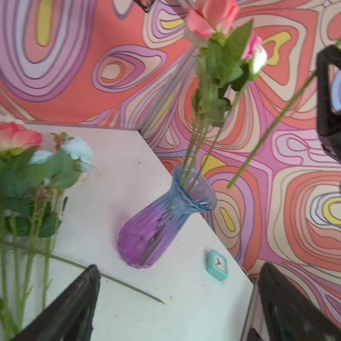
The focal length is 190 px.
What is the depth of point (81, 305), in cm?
7.6
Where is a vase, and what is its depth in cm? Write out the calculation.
Pixel: (163, 218)
Opposite edges: (126, 263), (204, 177)
Apparent span = sqrt((204 - 126)**2 + (263 - 177)**2) = 116 px
Real span ~ 23.1 cm
Depth = focal length * real span / apparent span = 190 * 23.1 / 116 = 37.8 cm
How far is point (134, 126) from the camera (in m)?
0.858
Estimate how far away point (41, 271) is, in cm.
30.6
